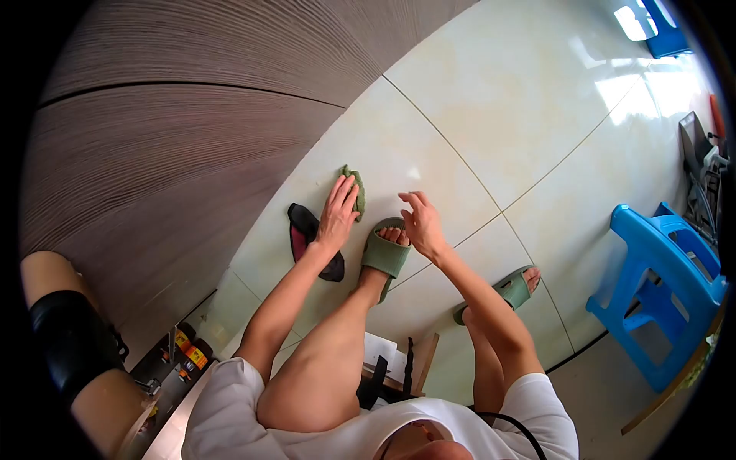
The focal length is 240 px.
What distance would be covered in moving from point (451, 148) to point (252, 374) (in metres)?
0.512

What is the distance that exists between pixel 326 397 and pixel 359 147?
46.2 centimetres

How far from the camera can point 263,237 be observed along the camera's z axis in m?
0.652

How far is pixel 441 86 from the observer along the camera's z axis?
0.404 metres

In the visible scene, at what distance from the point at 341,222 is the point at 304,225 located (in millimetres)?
164

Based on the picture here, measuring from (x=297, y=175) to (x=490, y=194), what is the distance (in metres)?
0.459

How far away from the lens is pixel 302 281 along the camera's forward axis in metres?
0.400

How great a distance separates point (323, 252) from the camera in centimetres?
45.0

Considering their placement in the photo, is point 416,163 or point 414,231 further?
point 416,163

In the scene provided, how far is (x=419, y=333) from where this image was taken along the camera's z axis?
0.665m

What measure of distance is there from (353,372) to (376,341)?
1.091 feet

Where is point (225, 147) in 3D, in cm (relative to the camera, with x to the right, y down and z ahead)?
(-14.6, -7.2, 18.4)

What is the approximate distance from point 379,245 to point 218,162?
381 mm

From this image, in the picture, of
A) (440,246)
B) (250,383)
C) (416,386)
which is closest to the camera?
(250,383)

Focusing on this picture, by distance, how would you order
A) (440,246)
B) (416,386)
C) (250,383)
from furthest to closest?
1. (416,386)
2. (440,246)
3. (250,383)

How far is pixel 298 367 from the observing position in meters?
0.208

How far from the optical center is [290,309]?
0.367m

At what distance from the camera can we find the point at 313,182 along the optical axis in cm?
54.9

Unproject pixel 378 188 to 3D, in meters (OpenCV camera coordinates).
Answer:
(0.003, -0.077, 0.521)

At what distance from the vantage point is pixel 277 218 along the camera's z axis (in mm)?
613

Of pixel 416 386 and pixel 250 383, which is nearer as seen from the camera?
pixel 250 383

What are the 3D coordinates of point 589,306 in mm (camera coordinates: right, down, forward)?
(706, 277, 505)

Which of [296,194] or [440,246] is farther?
[296,194]
